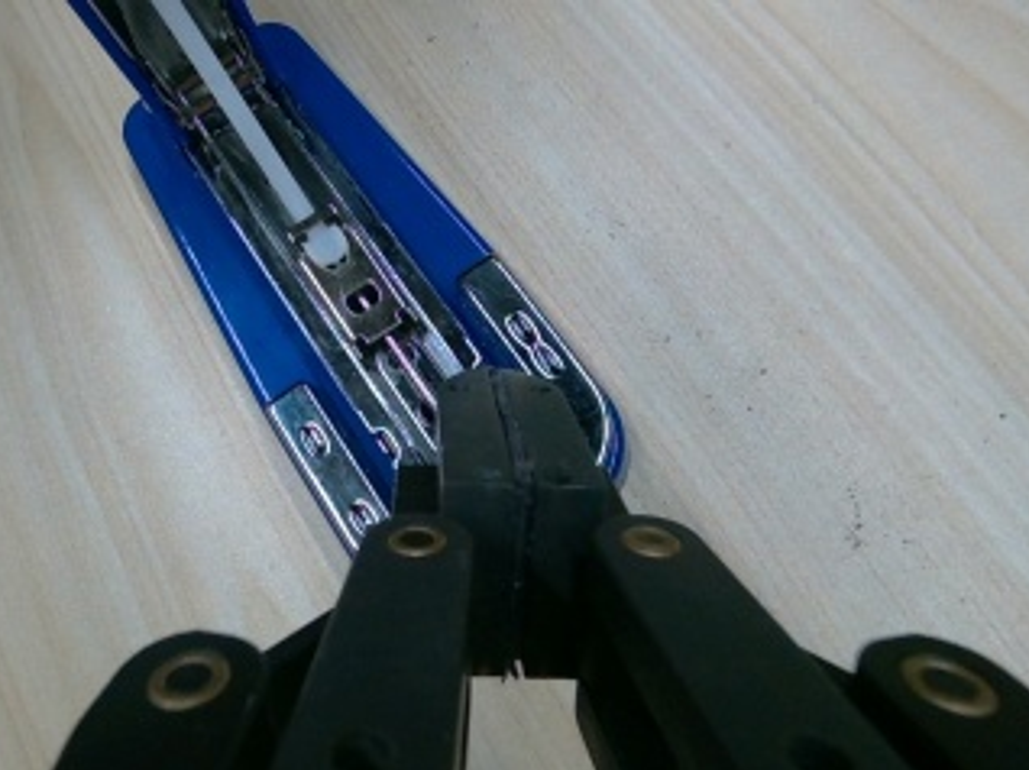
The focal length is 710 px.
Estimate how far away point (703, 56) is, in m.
0.160
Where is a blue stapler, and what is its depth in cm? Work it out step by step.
Position in the image: (364, 296)
Endpoints: (215, 315), (432, 186)
Size in the image = √((432 − 215)² + (315 − 186)²) = 252 px
Actual size ≈ 5.2 cm
Depth = focal length × actual size / size in the image = 710 × 5.2 / 252 = 14.7 cm
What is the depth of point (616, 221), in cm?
15.1
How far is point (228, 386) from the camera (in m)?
0.152
